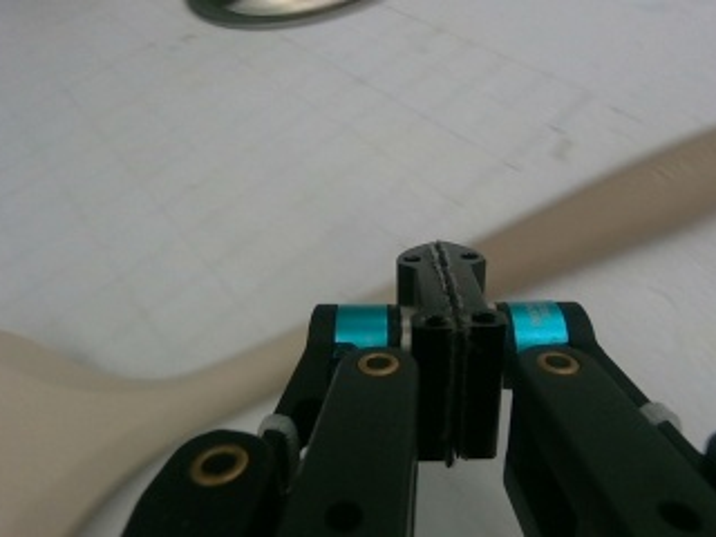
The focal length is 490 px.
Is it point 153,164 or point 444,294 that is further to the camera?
point 153,164

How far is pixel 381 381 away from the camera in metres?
0.063

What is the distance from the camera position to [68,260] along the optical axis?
6.88 inches

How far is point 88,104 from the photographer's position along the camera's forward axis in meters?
0.234

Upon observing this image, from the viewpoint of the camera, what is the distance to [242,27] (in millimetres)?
252

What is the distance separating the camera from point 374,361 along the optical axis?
0.225 ft

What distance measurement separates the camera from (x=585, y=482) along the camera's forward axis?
4.7 cm

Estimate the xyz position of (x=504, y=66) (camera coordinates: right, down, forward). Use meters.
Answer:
(0.060, -0.082, 0.194)

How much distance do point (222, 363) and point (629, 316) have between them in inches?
4.37

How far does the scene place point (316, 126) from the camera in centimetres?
19.3

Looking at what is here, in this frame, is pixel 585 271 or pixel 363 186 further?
pixel 363 186

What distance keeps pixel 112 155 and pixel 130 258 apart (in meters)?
0.062

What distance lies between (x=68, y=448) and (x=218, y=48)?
7.58 inches

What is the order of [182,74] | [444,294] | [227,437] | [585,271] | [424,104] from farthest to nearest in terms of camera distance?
1. [182,74]
2. [424,104]
3. [585,271]
4. [444,294]
5. [227,437]

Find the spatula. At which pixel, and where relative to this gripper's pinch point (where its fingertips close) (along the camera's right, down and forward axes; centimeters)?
(594, 213), offset (5.6, -2.3, 3.1)

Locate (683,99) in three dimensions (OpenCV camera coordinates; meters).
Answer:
(0.116, -0.060, 0.165)

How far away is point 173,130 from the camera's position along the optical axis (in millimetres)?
209

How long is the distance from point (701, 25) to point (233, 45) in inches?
8.17
